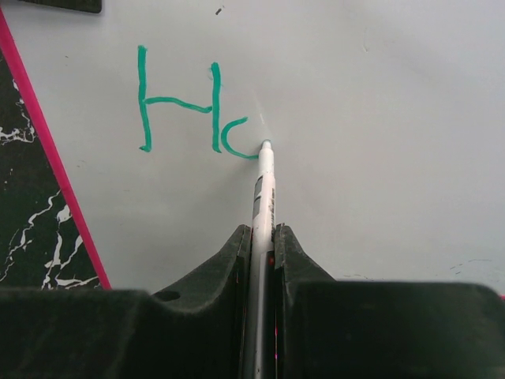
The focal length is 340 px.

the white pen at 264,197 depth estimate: 6.0 inches
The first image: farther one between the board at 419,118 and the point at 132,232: the point at 132,232
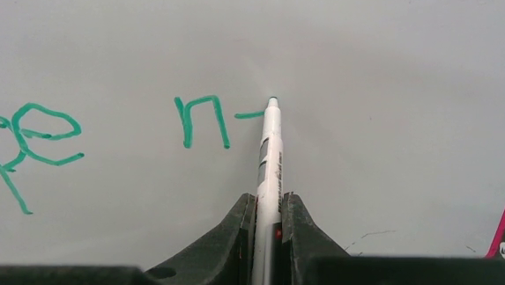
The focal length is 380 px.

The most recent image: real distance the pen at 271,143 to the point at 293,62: 1.8 inches
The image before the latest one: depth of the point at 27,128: 13.7 inches
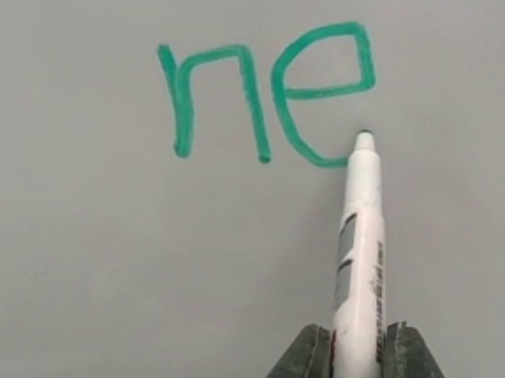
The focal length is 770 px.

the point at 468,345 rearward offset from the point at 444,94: 2.0 inches
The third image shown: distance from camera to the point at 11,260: 8.9 inches
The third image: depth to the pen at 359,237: 6.1 inches
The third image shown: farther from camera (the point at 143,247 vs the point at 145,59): the point at 143,247
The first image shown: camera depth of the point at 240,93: 6.7 inches
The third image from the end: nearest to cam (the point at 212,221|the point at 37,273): the point at 212,221
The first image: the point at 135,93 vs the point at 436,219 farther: the point at 436,219
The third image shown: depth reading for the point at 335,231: 8.5 inches
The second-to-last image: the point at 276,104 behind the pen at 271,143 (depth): 1.0 inches
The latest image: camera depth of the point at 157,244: 8.7 inches
